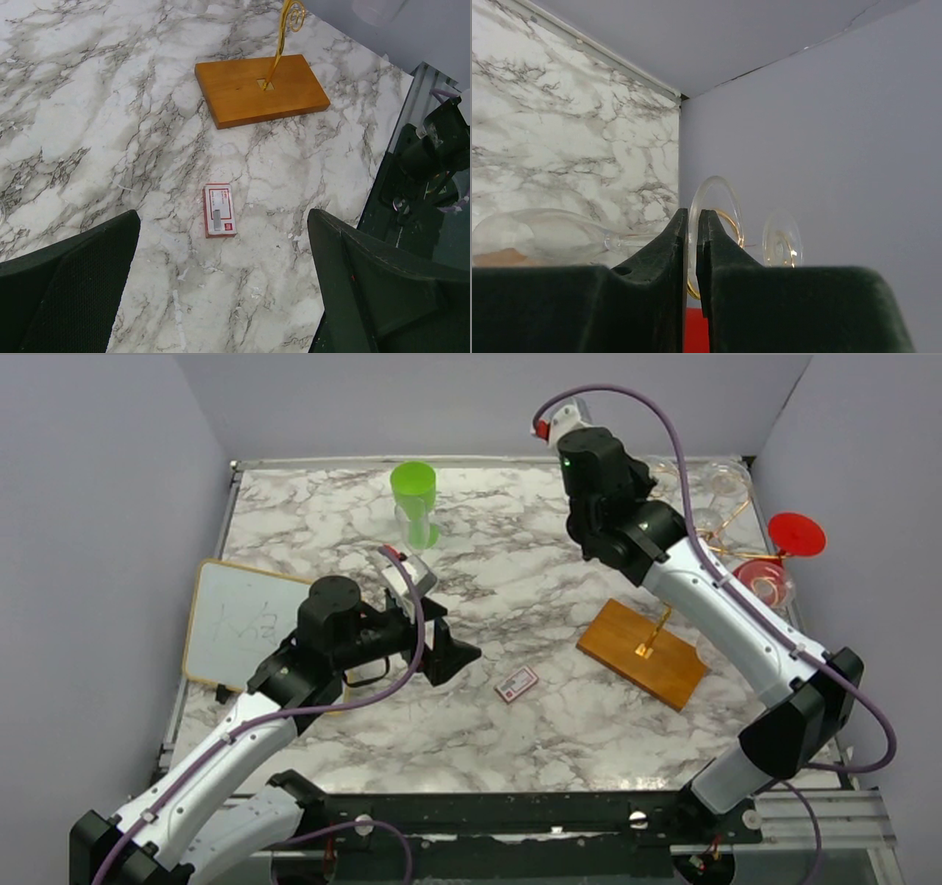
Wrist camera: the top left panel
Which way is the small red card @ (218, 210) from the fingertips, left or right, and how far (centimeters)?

I'd say 1.7 centimeters to the left.

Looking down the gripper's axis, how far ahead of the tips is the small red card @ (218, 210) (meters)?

0.128 meters or so.

